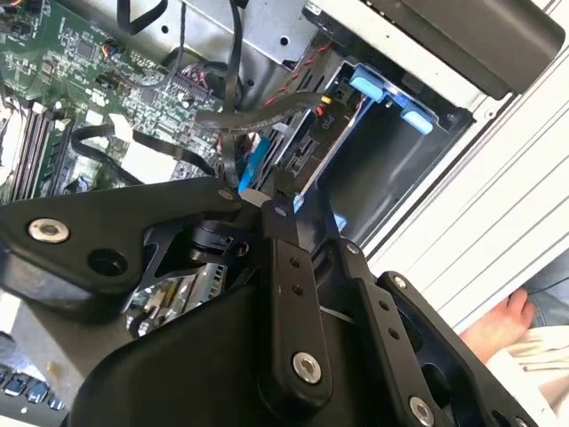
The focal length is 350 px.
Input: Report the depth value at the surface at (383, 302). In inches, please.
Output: about 3.7in
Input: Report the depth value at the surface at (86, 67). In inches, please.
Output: about 11.6in
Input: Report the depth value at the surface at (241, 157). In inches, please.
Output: about 9.8in
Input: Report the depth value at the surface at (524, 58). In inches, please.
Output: about 5.9in
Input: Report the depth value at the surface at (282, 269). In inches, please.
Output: about 3.4in
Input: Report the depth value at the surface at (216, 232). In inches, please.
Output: about 4.1in
